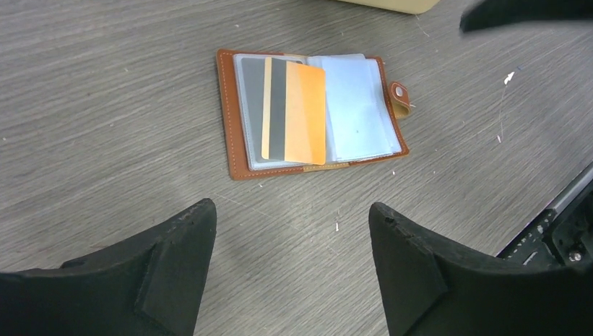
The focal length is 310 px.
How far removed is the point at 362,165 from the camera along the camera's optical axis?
27.8 centimetres

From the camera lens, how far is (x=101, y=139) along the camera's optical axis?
0.208 meters

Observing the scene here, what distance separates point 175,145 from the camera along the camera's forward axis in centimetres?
22.4

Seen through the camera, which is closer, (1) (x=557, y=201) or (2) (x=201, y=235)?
(2) (x=201, y=235)

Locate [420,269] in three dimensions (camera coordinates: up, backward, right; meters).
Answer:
(-0.029, -0.088, 0.035)

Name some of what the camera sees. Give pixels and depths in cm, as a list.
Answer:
- orange card [295, 110]: 25.1 cm

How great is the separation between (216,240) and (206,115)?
9.3cm

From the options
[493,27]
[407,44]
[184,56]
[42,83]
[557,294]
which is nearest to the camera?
[557,294]

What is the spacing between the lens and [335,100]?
26.9 cm

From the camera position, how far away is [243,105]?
0.778 feet

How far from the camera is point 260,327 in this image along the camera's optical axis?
0.219m

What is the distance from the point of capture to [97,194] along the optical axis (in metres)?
0.200

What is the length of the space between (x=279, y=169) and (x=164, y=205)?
0.086m

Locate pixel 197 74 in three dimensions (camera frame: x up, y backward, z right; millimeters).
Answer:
(73, -241, -76)

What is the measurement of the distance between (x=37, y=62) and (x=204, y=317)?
7.93 inches

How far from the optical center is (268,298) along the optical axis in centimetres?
22.5

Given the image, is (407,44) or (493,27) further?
(407,44)

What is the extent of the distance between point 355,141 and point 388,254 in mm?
159
